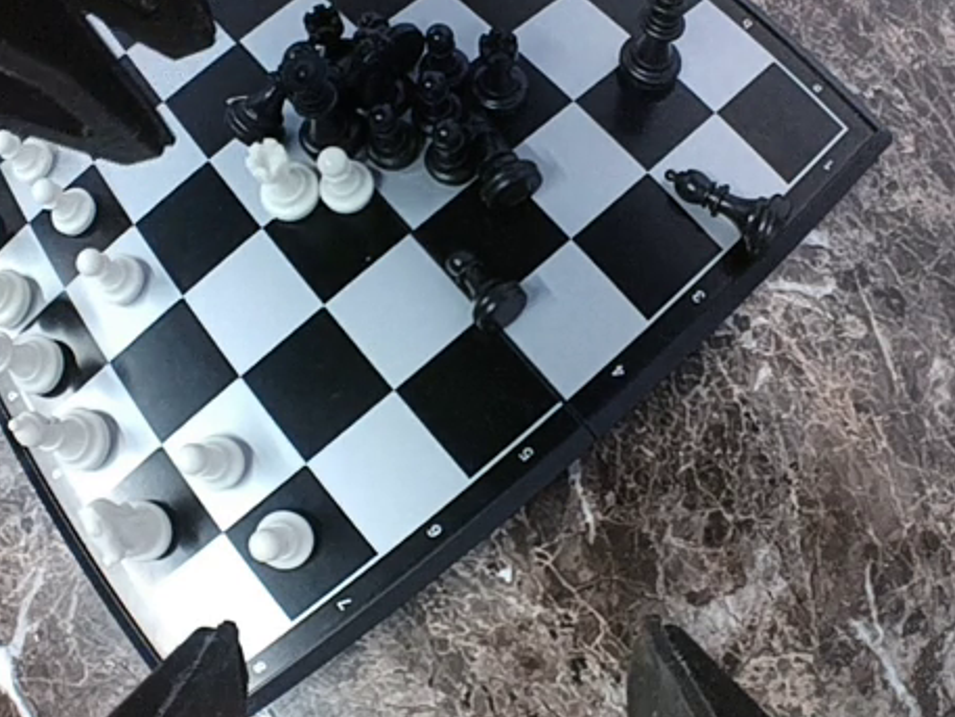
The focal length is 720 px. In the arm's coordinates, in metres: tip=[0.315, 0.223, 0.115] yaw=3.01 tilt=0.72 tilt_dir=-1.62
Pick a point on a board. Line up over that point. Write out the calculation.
Board: at (316, 341)
Where the gripper would land: (465, 582)
Gap right in the picture ≈ -0.040 m
Gap up in the picture ≈ 0.068 m
Picture right, in the arm's axes = (cos(yaw), sin(yaw)) = (cos(3.01), sin(3.01)) = (-0.991, 0.131)
Picture up, in the arm's axes = (-sin(yaw), cos(yaw)) = (-0.131, -0.991)
Move = gap right × picture right + gap up × picture up = -0.040 × (-0.991, 0.131) + 0.068 × (-0.131, -0.991) = (0.031, -0.073) m
Goal = tip + move = (0.315, 0.223) + (0.031, -0.073) = (0.346, 0.150) m
Distance to move = √(0.031² + (-0.073)²) = 0.079 m
Lined up before moving (within 0.02 m)? 0.079 ≥ 0.02, so no
